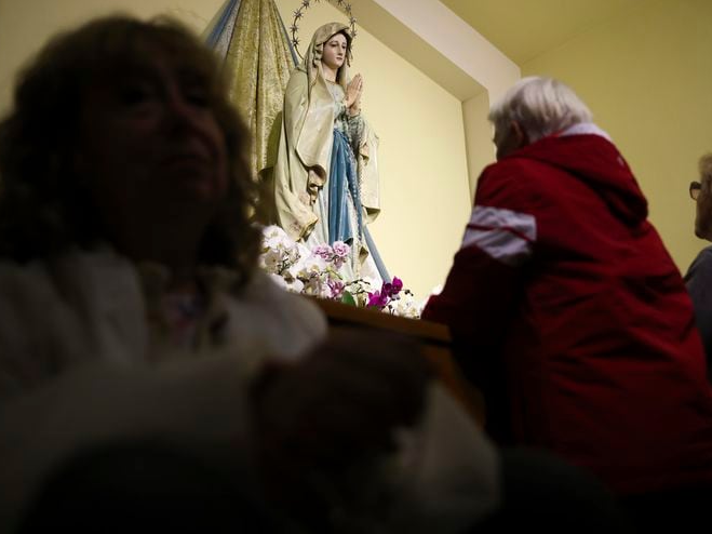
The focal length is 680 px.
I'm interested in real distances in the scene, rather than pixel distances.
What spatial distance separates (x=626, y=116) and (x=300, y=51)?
6.20ft

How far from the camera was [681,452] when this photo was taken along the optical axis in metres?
0.89

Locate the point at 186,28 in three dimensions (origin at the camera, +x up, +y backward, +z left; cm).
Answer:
(26, -76, 19)

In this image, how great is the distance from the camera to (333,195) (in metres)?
2.67

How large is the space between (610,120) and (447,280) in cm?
326

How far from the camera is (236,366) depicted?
374mm

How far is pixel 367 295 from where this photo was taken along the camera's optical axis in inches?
80.8

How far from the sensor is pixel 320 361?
377 millimetres

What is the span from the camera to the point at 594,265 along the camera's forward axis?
99cm

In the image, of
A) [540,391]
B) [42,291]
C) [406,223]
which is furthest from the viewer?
[406,223]

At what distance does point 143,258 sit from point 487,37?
4235 millimetres

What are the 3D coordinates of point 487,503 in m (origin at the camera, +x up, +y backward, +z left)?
(-0.15, -0.43, -0.08)

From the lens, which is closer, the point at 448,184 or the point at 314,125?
the point at 314,125

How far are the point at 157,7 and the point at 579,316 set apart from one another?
250 centimetres

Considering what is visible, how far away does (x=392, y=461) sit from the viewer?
0.41 m

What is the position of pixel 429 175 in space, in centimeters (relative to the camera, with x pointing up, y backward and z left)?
(53, -393, -43)

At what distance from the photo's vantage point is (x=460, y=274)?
1024 millimetres

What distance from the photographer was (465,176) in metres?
4.23

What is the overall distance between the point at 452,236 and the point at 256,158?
1614 millimetres

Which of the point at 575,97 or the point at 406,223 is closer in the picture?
the point at 575,97

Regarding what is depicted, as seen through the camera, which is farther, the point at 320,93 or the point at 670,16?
the point at 670,16

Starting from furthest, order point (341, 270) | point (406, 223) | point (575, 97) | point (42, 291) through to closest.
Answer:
point (406, 223) → point (341, 270) → point (575, 97) → point (42, 291)

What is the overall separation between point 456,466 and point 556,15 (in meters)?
4.32
